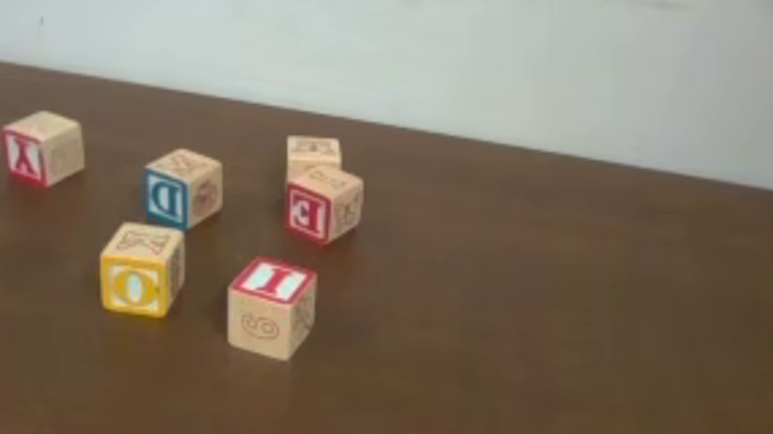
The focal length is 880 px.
the yellow-marked block seen at x=145, y=250 aperture needed = 3.7 cm
nearest pick (the blue-marked cube seen at x=180, y=177, the yellow-marked block seen at x=145, y=250) = the yellow-marked block
